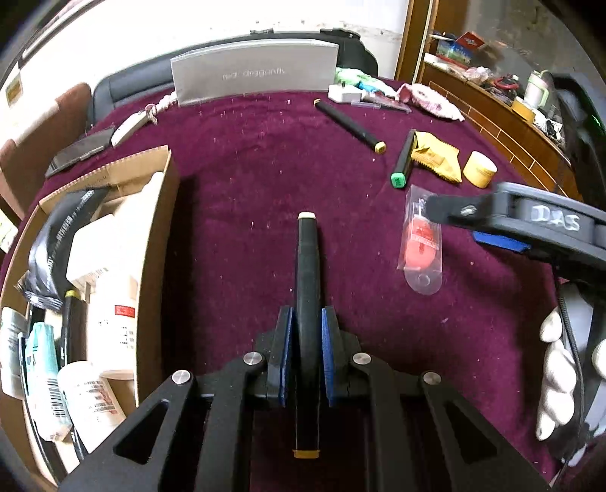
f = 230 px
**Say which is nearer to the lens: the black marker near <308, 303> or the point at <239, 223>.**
Should be the black marker near <308, 303>.

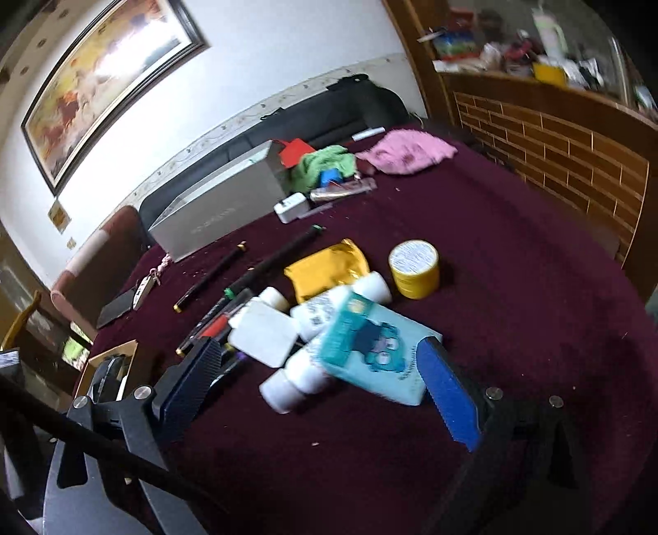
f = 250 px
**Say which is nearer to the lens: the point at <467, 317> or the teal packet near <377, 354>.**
Should be the teal packet near <377, 354>.

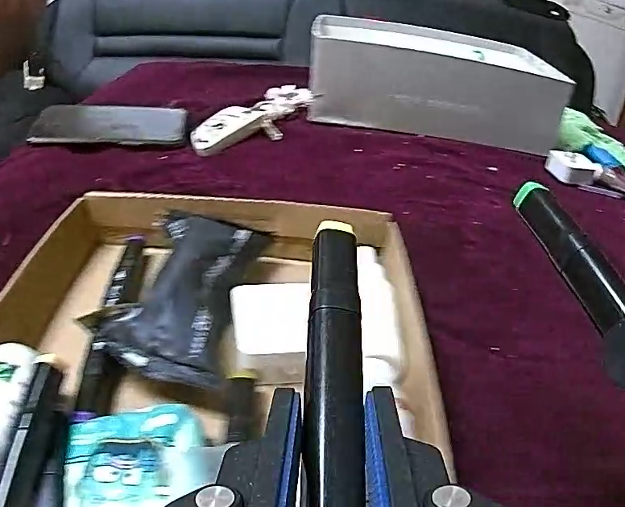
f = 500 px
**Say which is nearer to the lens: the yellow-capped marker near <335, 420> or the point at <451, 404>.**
Should be the yellow-capped marker near <335, 420>.

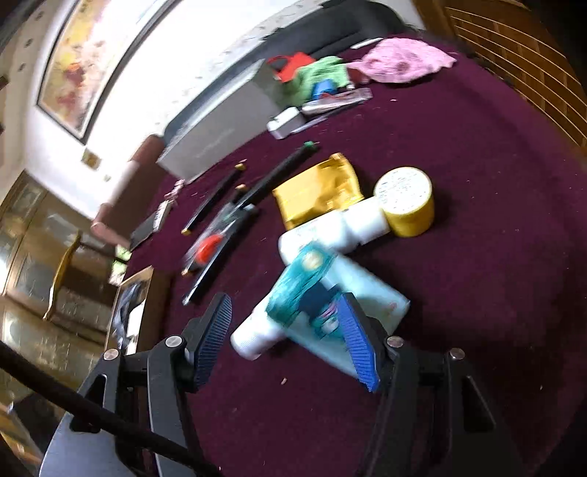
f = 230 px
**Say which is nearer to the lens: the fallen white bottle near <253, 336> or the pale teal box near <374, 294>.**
Should be the pale teal box.

